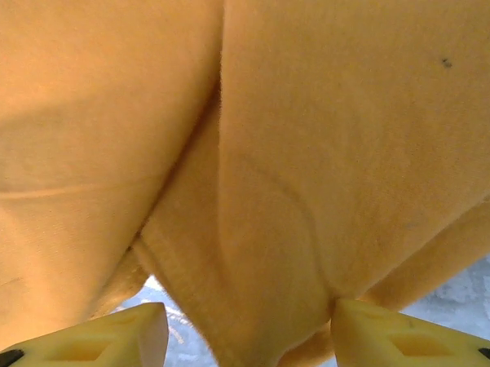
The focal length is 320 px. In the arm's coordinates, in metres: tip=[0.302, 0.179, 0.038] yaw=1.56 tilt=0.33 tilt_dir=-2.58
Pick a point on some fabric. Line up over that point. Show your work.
Fabric: at (356, 193)
Going straight down, the gripper lands at: (250, 316)
Gap right in the picture ≈ 0.029 m
Gap up in the picture ≈ 0.036 m
Picture right, in the arm's axes = (cos(yaw), sin(yaw)) = (cos(1.56), sin(1.56)) = (0.011, 1.000)
Picture up, in the arm's axes = (-sin(yaw), cos(yaw)) = (-1.000, 0.011)
Move = gap right × picture right + gap up × picture up = 0.029 × (0.011, 1.000) + 0.036 × (-1.000, 0.011) = (-0.036, 0.029) m
Target = tip + move = (0.302, 0.179) + (-0.036, 0.029) = (0.266, 0.208) m
Distance to move = √((-0.036)² + 0.029²) = 0.046 m
Lined up before moving (within 0.02 m)? 0.046 ≥ 0.02, so no
